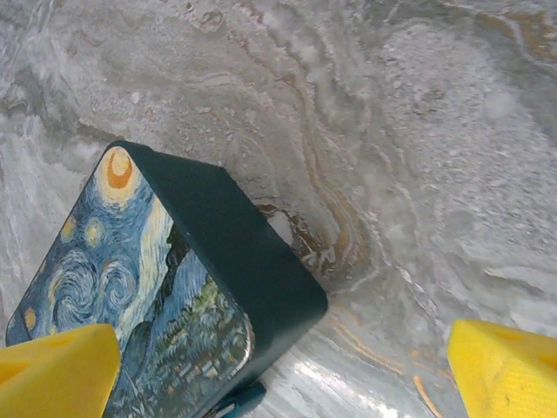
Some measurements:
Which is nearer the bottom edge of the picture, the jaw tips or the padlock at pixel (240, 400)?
The padlock at pixel (240, 400) is closer to the bottom edge than the jaw tips.

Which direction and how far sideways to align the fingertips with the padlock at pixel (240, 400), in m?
Looks like 0.023 metres to the left.

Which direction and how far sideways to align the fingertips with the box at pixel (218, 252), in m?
Looks like 0.027 metres to the left.

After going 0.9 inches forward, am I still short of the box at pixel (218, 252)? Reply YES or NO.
YES

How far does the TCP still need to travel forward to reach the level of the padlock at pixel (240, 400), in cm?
5.7 centimetres ahead.

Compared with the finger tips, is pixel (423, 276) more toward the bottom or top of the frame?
Pixel (423, 276) is closer to the top edge than the finger tips.

